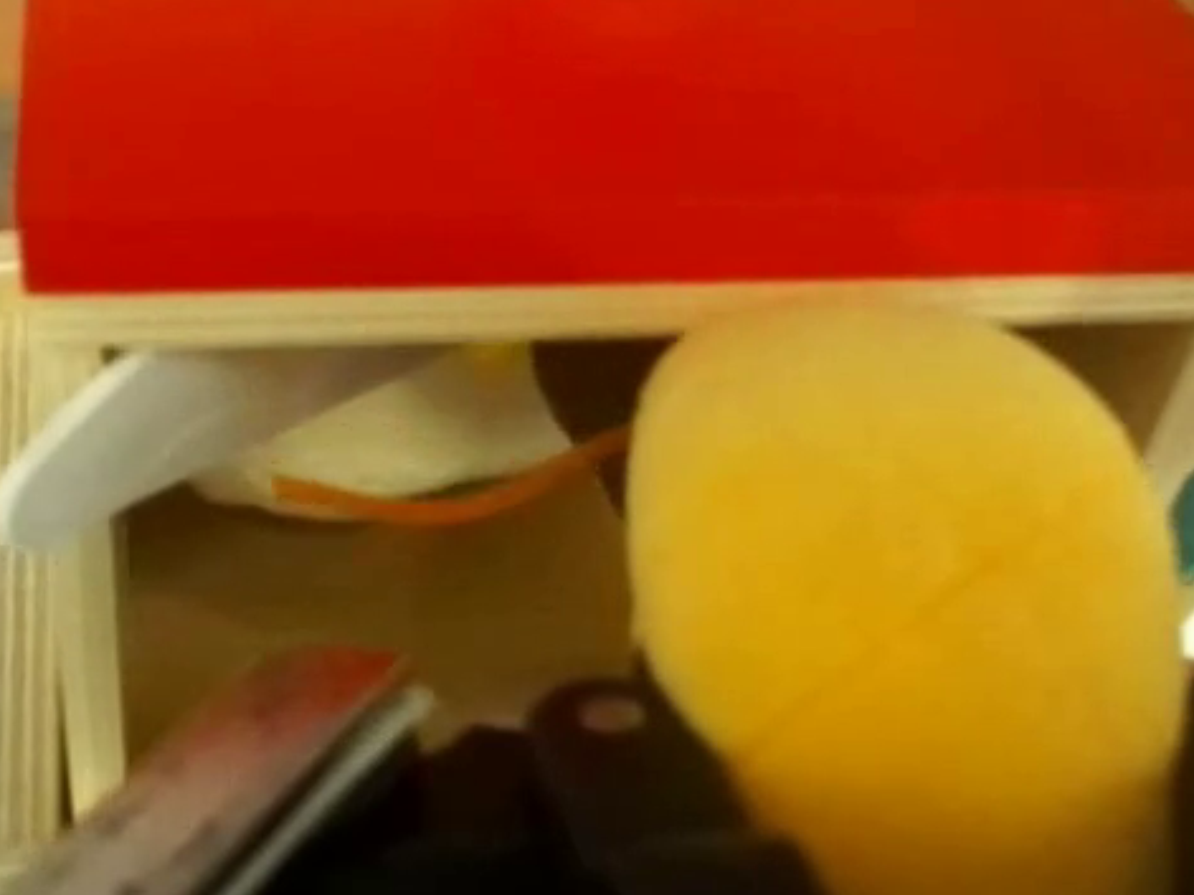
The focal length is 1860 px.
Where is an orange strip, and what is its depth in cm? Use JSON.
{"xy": [328, 503], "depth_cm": 26.2}
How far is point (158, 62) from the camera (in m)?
0.166
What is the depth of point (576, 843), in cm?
11.1
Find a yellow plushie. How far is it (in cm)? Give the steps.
Location: (903, 566)
Edge pixels: (661, 682), (1182, 659)
Apparent span = √((1182 − 661)² + (682 − 659)²) = 522 px
True span ≈ 3.7 cm
Depth = focal length × true span ÷ apparent span = 1860 × 3.7 ÷ 522 = 13.2 cm
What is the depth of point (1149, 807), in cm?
11.7
